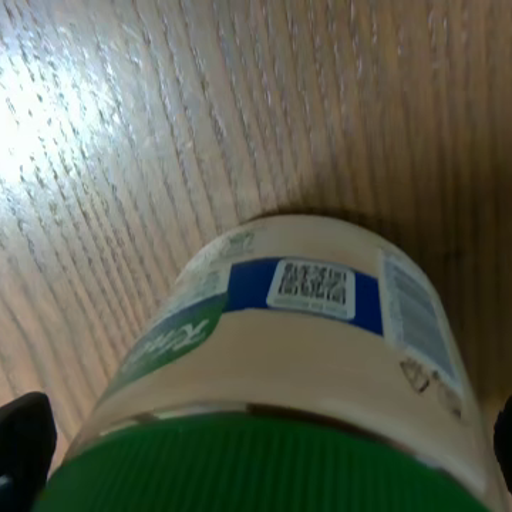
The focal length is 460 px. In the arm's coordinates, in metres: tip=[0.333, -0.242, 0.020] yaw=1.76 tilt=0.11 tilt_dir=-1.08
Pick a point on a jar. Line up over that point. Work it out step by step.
Jar: pixel (302, 354)
Where the gripper would land: (277, 341)
Offset right in the image ~ 0.007 m
Offset up in the image ~ 0.032 m, ignoring height (the point only appears below the landing spot because of the viewpoint)
Image right, in the arm's axes = (cos(yaw), sin(yaw)) = (cos(1.76), sin(1.76)) = (-0.188, 0.982)
Image up, in the arm's axes = (-sin(yaw), cos(yaw)) = (-0.982, -0.188)
Move = offset right * image right + offset up * image up = 0.007 * (-0.188, 0.982) + 0.032 * (-0.982, -0.188) = (-0.033, 0.001) m
New position = tip + move = (0.333, -0.242) + (-0.033, 0.001) = (0.300, -0.241) m
Length of the move = sqrt((-0.033)**2 + 0.001**2) = 0.033 m
Lined up already (within 0.02 m)? 0.033 >= 0.02, so no
